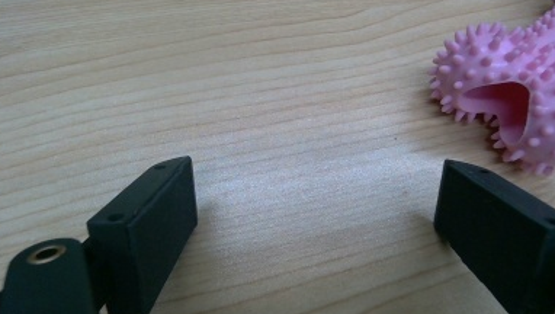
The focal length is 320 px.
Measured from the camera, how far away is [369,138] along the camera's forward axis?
118 mm

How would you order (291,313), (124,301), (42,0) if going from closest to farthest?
(124,301), (291,313), (42,0)

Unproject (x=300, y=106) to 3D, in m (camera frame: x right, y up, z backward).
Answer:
(0.009, 0.020, -0.125)

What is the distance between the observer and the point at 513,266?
6.3cm

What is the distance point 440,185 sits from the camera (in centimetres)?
8.6

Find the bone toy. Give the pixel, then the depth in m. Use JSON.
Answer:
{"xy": [520, 93], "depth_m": 0.102}

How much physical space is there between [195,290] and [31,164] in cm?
7.5

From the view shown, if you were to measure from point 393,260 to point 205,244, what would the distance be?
0.193ft

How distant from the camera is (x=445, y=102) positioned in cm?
11.1

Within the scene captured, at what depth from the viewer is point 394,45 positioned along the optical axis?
14.1 cm

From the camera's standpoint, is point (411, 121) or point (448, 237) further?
point (411, 121)

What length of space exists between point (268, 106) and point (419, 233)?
71 mm

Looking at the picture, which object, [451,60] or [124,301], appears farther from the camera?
[451,60]

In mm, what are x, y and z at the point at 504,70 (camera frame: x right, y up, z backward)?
(72, 27, -97)

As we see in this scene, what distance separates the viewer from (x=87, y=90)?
129mm

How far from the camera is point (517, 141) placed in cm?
9.8

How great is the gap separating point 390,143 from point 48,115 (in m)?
0.131

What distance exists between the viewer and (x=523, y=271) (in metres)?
0.061
